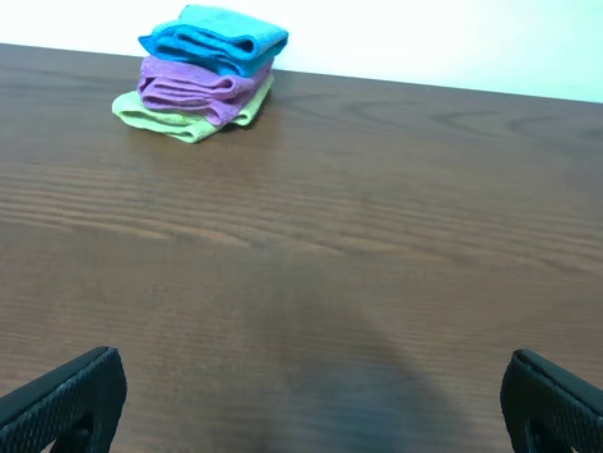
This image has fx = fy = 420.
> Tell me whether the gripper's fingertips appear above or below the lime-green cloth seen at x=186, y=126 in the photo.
In the photo, the gripper's fingertips are below the lime-green cloth seen at x=186, y=126.
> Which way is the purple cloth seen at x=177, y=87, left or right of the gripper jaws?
Hmm, left.
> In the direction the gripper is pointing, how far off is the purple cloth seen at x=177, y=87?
Looks like 35.7 centimetres.
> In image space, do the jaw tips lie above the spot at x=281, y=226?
No.
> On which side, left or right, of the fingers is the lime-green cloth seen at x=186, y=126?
For the lime-green cloth seen at x=186, y=126, it's left.
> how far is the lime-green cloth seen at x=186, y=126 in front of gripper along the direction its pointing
The lime-green cloth seen at x=186, y=126: 35.0 centimetres.
